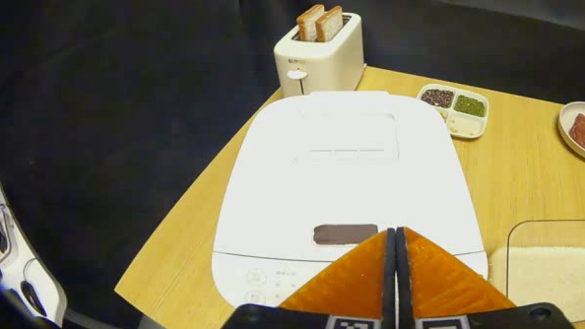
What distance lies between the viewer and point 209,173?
0.56 m

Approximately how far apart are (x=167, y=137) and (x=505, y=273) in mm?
860

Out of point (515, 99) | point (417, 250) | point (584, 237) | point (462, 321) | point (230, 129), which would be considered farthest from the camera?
point (230, 129)

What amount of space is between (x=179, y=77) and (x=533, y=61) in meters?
0.92

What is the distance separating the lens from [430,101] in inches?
22.93

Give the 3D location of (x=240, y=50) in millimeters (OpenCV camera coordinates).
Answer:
(-168, -355, 857)

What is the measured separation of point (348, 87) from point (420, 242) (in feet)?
1.73

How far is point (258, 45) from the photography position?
0.87m

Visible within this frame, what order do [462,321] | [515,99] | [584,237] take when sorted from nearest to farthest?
[462,321] → [584,237] → [515,99]

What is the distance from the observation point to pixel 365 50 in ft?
2.47

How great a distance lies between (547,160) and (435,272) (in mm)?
510

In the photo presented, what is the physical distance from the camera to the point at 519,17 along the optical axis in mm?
494

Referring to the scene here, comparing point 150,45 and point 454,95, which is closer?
point 454,95

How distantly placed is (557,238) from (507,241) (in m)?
0.09

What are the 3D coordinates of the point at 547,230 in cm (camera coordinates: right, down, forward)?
(35.4, 13.9, 34.8)

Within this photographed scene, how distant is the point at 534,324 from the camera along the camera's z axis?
0.185 ft

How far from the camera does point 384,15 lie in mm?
655

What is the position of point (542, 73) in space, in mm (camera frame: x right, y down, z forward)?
(612, -240, 567)

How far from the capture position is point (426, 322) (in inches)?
2.86

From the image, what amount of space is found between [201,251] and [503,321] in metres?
0.45

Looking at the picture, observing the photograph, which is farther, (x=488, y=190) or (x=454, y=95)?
(x=454, y=95)

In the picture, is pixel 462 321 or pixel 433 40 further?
pixel 433 40

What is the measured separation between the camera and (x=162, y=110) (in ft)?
2.65
